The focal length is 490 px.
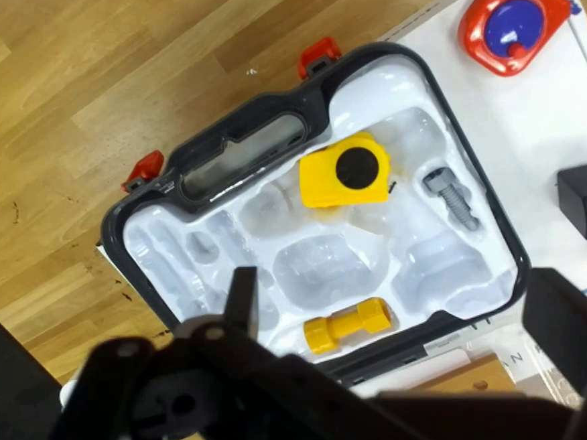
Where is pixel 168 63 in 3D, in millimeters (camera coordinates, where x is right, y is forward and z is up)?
(-121, 482, 152)

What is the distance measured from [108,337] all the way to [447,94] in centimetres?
49.6

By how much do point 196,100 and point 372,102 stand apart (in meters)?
0.236

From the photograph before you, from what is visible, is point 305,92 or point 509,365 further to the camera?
point 509,365

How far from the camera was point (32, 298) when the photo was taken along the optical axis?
61.2cm

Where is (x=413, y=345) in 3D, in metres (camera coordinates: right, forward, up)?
(0.095, 0.389, -0.101)

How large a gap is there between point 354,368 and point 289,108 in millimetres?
217

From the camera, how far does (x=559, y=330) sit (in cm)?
13.8

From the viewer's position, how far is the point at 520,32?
0.305 metres

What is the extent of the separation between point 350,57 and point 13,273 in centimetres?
50.1

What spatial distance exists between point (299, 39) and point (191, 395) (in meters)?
0.406

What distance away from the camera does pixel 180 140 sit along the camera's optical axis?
1.674ft

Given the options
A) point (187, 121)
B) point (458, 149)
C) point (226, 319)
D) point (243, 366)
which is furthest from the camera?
point (187, 121)

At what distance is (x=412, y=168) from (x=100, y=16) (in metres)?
0.336

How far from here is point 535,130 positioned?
0.353m

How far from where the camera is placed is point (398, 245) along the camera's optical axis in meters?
0.368

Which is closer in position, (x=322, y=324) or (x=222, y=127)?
(x=222, y=127)

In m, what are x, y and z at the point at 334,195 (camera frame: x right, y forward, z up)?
(0.029, 0.349, 0.017)

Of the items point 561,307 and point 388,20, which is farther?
point 388,20

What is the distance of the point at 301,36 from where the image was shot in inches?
18.07

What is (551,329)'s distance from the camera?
0.466 feet

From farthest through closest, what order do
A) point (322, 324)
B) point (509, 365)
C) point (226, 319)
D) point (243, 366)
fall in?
point (509, 365) > point (322, 324) > point (226, 319) > point (243, 366)

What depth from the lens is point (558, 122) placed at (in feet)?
1.141
